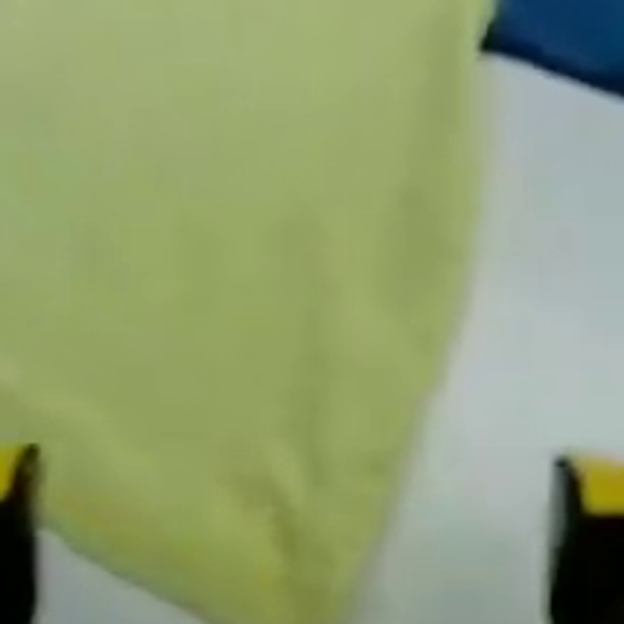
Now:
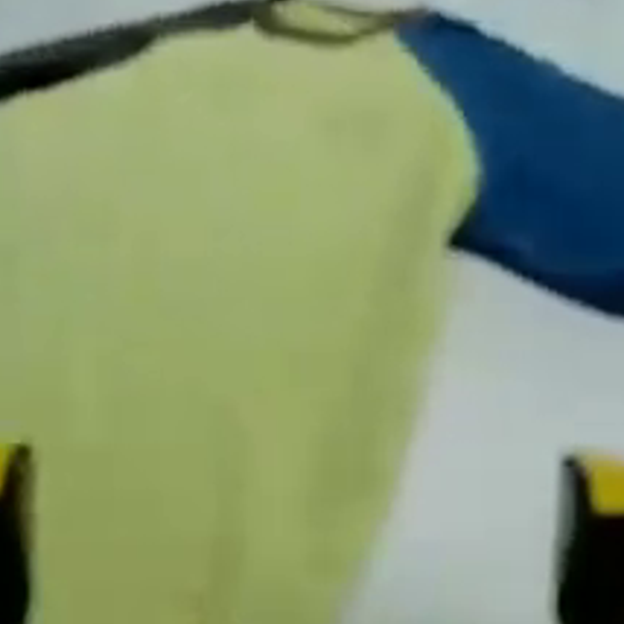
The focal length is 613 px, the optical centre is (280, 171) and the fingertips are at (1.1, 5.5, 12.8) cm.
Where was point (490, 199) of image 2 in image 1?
[512, 9]
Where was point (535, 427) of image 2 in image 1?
[589, 203]
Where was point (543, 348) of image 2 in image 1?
[584, 134]
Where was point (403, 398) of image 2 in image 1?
[461, 184]
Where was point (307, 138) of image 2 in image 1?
out of view
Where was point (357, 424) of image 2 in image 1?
[420, 209]
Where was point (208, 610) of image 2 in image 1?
[304, 410]
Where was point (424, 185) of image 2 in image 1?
[445, 2]
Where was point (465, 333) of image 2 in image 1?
[509, 122]
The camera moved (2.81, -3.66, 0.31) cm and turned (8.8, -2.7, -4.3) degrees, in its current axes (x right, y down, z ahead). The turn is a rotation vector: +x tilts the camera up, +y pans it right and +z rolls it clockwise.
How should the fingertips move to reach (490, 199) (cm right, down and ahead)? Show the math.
Same point in image 1: (512, 9)
Lens distortion: too large to triangulate
Estimated depth ≈ 25.6 cm
Right of the camera ≈ 9.2 cm
Down from the camera ≈ 1.2 cm
From the fingertips = (right, down, depth) - fingertips = (9.2, 1.2, 25.6) - (1.1, 5.5, 12.8) = (8.1, -4.3, 12.8) cm
If I closed now, would that point be between the fingertips? no
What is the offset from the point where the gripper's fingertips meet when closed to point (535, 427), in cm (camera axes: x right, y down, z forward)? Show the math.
Same point in image 1: (589, 203)
Lens distortion: too large to triangulate
Estimated depth ≈ 17.2 cm
Right of the camera ≈ 8.1 cm
Down from the camera ≈ 8.2 cm
From the fingertips = (right, down, depth) - fingertips = (8.1, 8.2, 17.2) - (1.1, 5.5, 12.8) = (7.0, 2.7, 4.4) cm
If I closed now, would that point be between the fingertips? no
